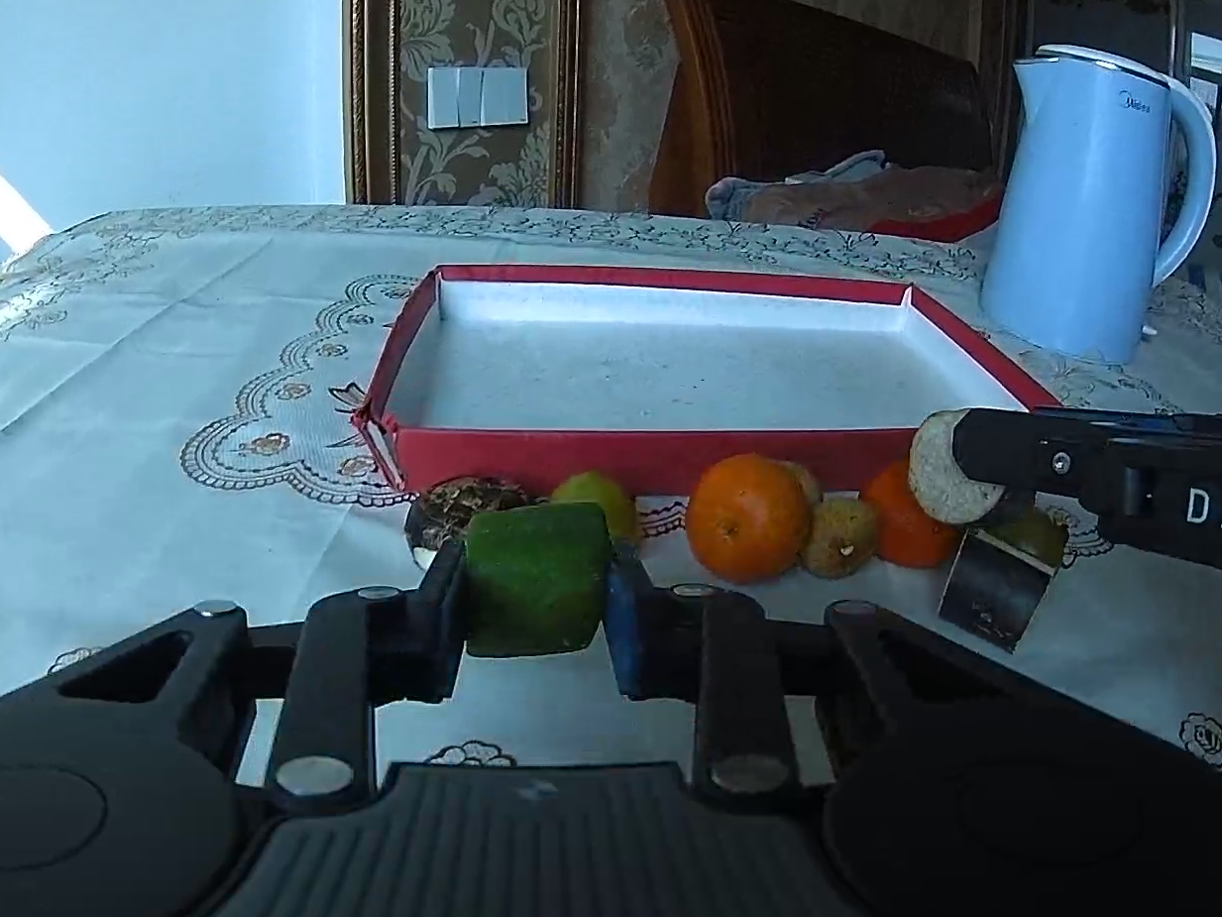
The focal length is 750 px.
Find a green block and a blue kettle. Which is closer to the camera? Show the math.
Green block: at (533, 562), depth ~ 13.8 cm
Blue kettle: at (1078, 258), depth ~ 43.6 cm
Compare the depths: 13.8 < 43.6
Closer to the camera: green block
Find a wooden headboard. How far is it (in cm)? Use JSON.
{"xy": [781, 88], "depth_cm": 140.6}
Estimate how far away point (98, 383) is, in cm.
36.1
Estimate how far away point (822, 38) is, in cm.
151.8
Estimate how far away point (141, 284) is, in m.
0.51
